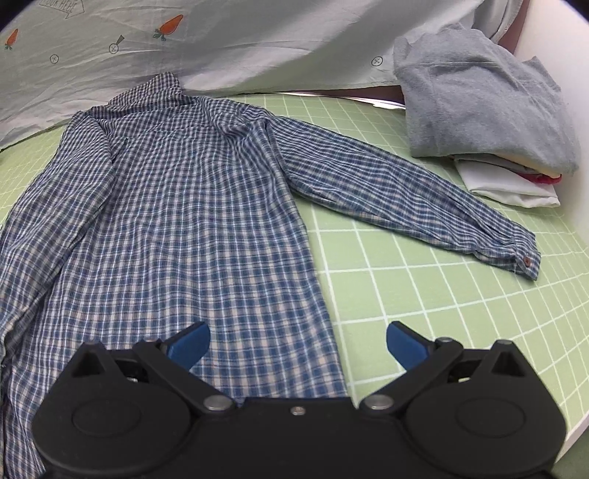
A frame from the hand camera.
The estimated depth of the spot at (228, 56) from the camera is 424 millimeters.
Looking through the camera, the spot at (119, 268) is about 197 millimeters away.
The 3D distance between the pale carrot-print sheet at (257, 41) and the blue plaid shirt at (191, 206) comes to 396 millimeters.
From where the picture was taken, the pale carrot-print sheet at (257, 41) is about 404 millimeters away.
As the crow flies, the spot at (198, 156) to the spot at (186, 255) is 153 millimeters.
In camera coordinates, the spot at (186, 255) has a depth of 217 millimeters.
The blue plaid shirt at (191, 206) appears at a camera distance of 248 millimeters.
